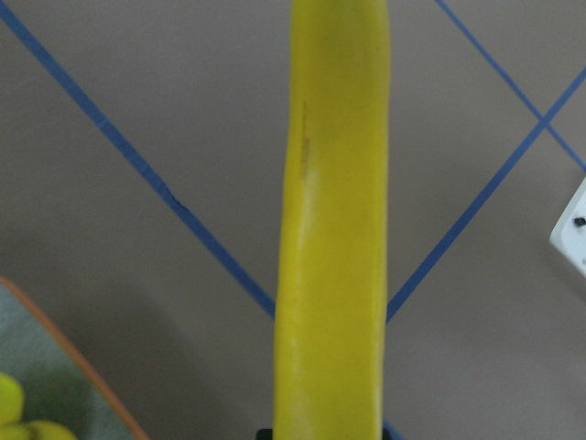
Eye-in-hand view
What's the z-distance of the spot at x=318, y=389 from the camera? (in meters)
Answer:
0.119 m.
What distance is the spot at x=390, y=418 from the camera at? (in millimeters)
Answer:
338 mm.
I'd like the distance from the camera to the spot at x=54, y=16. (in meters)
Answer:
0.332 m.
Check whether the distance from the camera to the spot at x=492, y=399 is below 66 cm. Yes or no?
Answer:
Yes.
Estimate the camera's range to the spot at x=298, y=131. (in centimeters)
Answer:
12.6 cm.
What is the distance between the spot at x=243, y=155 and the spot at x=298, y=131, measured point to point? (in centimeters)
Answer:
23.6 cm.
